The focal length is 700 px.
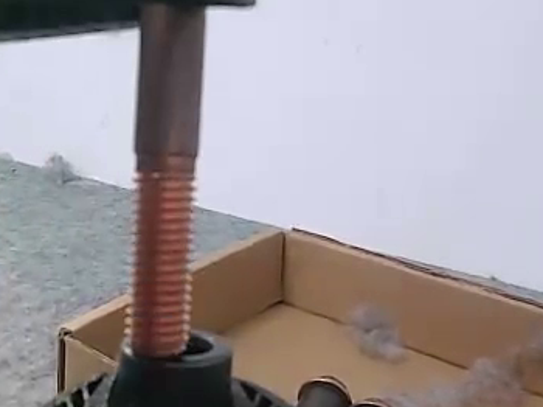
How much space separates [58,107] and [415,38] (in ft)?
0.929

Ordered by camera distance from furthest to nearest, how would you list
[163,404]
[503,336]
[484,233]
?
[484,233]
[503,336]
[163,404]

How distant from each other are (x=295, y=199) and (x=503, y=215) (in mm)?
133

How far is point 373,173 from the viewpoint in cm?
46.2

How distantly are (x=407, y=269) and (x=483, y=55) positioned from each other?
0.145 meters

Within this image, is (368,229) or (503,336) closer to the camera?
(503,336)

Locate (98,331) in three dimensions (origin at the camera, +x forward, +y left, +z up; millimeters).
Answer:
(271, 68, -51)

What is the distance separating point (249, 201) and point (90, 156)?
0.141m

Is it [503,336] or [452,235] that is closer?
[503,336]

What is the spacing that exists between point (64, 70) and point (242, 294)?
27.3cm

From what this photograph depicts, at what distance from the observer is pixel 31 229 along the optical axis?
451mm

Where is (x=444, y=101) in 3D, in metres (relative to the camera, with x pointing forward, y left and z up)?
(0.429, -0.100, 0.059)

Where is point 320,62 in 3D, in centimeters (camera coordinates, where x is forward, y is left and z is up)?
(44.8, -3.0, 8.7)

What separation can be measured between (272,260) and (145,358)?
0.260m

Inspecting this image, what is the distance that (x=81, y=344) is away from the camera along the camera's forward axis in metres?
0.256

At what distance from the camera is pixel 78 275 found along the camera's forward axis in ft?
1.290

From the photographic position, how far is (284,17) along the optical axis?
446 millimetres

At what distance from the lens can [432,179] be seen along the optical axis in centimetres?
44.8

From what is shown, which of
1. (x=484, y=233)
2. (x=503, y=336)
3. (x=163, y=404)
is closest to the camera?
(x=163, y=404)

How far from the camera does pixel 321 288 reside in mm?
362

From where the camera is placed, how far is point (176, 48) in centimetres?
10.3

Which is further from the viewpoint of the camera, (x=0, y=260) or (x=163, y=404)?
(x=0, y=260)

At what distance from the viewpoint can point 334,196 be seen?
1.572 feet
